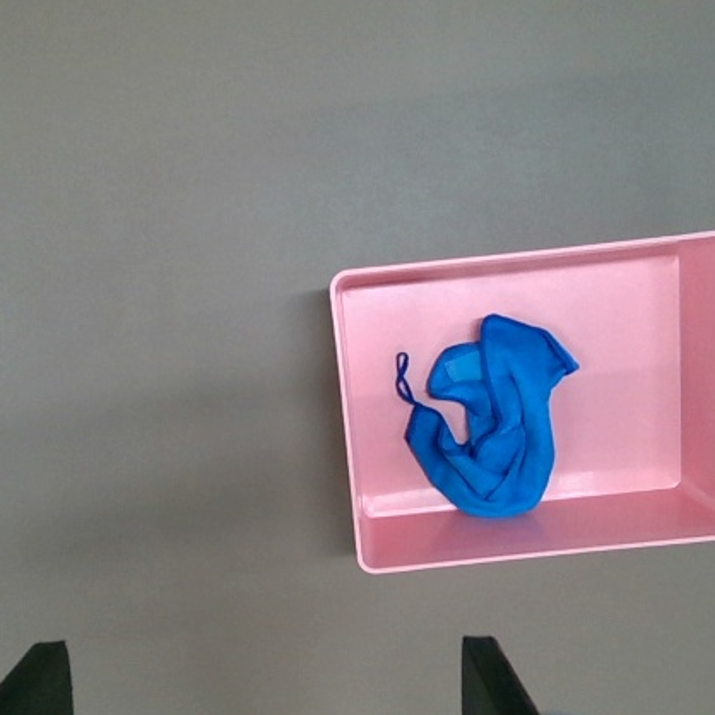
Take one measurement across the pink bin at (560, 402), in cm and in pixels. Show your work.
Real size ≈ 25.8 cm
Endpoints: (544, 250), (576, 551)
Size in the image = √((576 − 544)² + (551 − 250)²) = 303 px
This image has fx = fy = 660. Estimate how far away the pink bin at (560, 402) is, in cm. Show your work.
Distance from the camera = focal length × real size ÷ size in the image = 660 × 25.8 ÷ 303 = 56.2 cm
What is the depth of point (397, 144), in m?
0.567
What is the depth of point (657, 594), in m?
0.639
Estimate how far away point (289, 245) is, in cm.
58.5
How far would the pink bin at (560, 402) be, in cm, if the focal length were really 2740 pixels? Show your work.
Distance from the camera = focal length × real size ÷ size in the image = 2740 × 25.8 ÷ 303 = 233.3 cm
